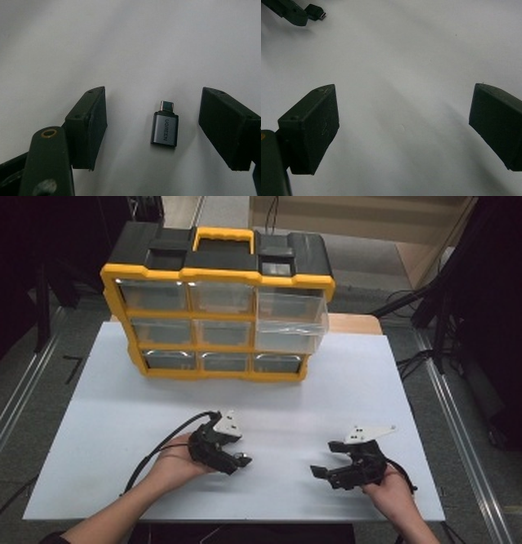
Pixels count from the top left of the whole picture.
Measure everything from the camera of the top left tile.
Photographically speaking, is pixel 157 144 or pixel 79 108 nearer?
pixel 79 108

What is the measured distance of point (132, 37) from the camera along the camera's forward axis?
0.132 metres

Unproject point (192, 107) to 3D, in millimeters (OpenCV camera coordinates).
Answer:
(41, 6, 115)

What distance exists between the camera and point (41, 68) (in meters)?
0.119

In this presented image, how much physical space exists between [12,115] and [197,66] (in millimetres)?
125

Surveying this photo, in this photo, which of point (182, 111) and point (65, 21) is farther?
point (65, 21)

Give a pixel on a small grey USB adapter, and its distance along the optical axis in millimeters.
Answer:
(164, 129), 102 millimeters

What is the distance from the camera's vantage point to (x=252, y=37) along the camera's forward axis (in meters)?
0.138

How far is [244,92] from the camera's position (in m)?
0.120

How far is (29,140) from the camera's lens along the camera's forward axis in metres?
0.102

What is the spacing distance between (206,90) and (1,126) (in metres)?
0.116

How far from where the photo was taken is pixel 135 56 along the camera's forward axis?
4.97 inches

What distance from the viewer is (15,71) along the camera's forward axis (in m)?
0.117

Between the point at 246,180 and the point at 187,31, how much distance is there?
0.109 meters

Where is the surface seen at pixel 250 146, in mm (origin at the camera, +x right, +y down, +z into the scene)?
(45, 18, 65)

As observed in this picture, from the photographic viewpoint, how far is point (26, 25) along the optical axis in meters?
0.131

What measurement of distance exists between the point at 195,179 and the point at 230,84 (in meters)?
0.069
